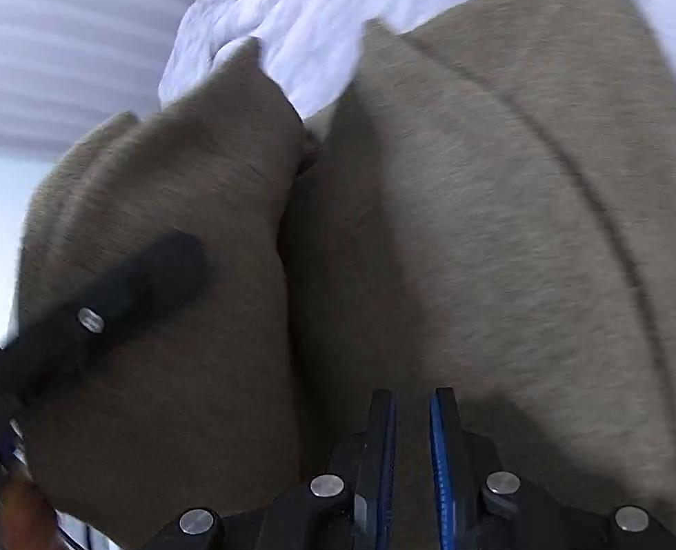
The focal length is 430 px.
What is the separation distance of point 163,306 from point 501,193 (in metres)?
0.103

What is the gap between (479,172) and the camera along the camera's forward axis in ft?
0.432

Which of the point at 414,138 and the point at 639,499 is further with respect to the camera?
the point at 414,138

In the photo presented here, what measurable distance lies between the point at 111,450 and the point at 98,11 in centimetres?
188.4

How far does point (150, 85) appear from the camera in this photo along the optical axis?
1693mm

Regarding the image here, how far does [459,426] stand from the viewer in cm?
8.6

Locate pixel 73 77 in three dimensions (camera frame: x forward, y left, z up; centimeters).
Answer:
(152.3, 125.1, 89.4)

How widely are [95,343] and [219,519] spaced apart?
0.153ft

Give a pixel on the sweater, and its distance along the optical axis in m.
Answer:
[486, 212], 0.127 m

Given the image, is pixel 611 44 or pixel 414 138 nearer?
pixel 611 44

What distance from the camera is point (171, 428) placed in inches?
4.28

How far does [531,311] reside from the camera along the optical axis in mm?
109

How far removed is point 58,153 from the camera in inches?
74.49

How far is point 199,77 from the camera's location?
70.0cm

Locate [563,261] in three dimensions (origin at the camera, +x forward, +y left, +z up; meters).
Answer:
(0.104, -0.061, 0.004)

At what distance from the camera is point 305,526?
6.2 cm

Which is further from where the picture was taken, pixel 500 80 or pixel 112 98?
pixel 112 98

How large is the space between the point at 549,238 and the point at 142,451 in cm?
12.9
